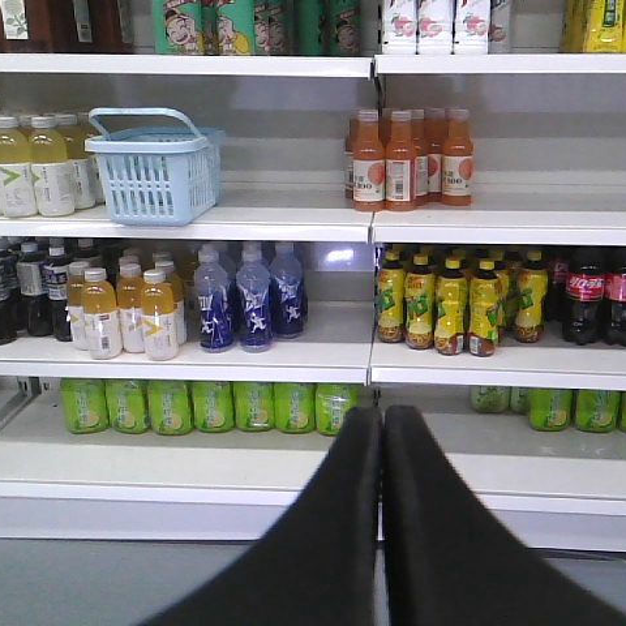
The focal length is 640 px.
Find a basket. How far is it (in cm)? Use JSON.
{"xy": [161, 170], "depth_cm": 114.6}
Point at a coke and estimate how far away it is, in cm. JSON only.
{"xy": [586, 268], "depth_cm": 135.3}
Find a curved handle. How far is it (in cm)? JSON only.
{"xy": [99, 111], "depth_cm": 112.5}
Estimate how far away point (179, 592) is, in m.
1.294
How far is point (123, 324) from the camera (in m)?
1.341
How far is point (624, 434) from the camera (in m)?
1.521
